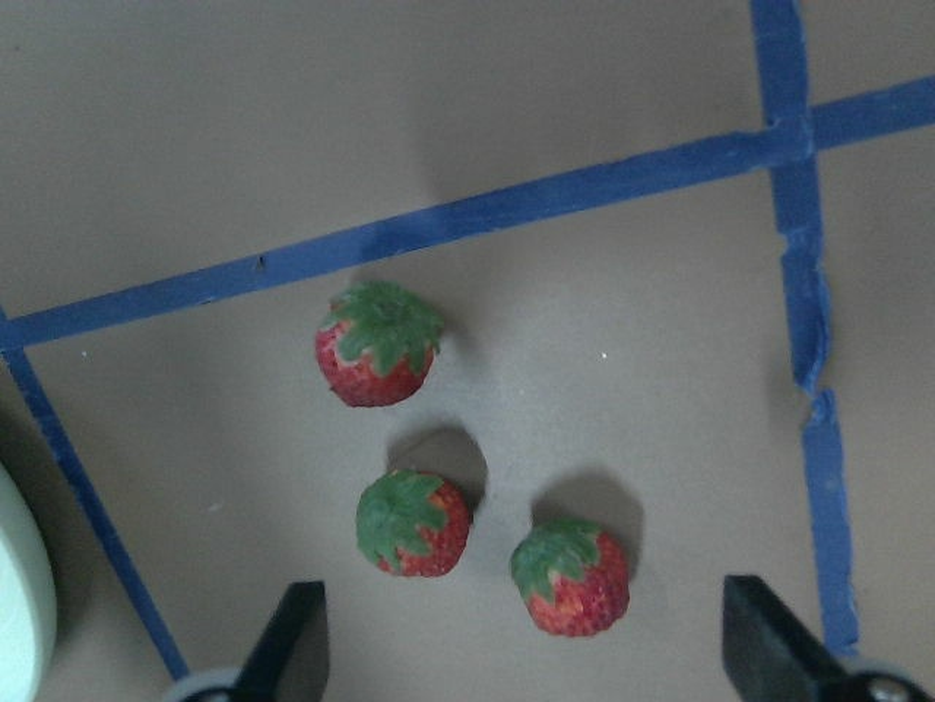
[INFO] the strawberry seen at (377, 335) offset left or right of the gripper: Left by 3.5 cm
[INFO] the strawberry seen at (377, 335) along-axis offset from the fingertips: 1.7 cm
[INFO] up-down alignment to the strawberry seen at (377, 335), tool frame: Up by 6.1 cm
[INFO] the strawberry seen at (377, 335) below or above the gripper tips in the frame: Above
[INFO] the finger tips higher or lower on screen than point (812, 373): Lower
